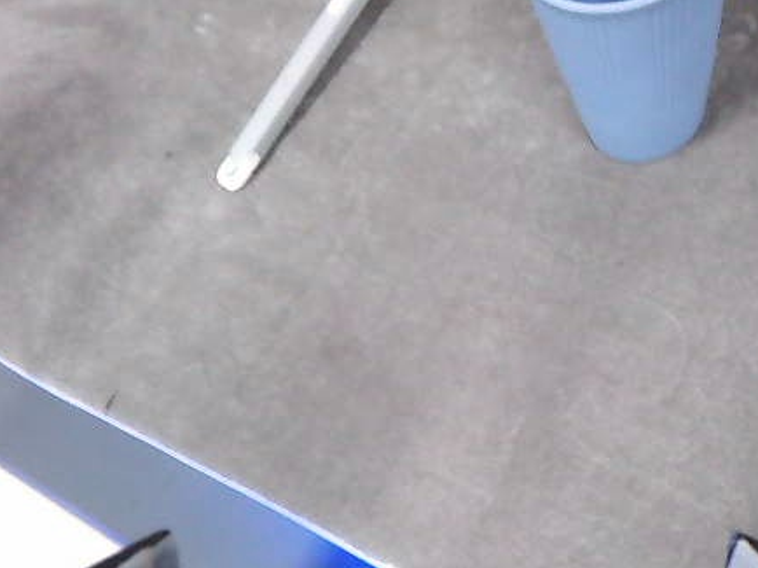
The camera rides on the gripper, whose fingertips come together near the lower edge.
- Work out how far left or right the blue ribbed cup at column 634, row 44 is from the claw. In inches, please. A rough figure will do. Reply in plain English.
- The left/right displacement of the blue ribbed cup at column 634, row 44 relative to the tool tip is 3 inches to the right.
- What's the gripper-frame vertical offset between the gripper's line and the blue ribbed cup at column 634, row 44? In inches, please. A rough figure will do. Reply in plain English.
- For the arm to point straight at the blue ribbed cup at column 634, row 44, its up/down shift in the gripper's own frame is 4 inches up.
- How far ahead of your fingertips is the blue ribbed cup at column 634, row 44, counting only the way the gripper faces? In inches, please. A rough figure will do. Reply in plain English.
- Measured along the approach axis, the fingertips are short of the blue ribbed cup at column 634, row 44 by 8 inches.
